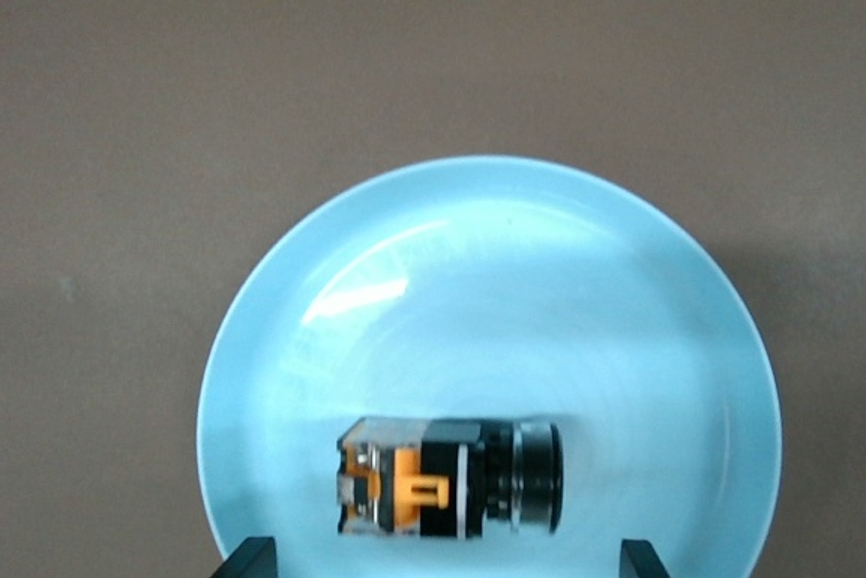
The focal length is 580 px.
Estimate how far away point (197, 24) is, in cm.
19.2
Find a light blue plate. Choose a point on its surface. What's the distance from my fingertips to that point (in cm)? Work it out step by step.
Where the fingertips would meet: pixel (448, 571), depth ≈ 16.4 cm
Light blue plate: pixel (461, 285), depth ≈ 19.0 cm
Ahead = object depth - fingertip depth = 19.0 - 16.4 = 2.6 cm
Right of the fingertips ≈ 0.3 cm
Down from the fingertips ≈ -8.4 cm
Distance = sqrt(ahead^2 + right^2 + down^2) = sqrt(2.6^2 + 0.3^2 + (-8.4)^2) = 8.8 cm
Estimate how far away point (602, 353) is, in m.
0.191
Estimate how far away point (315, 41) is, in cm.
19.1
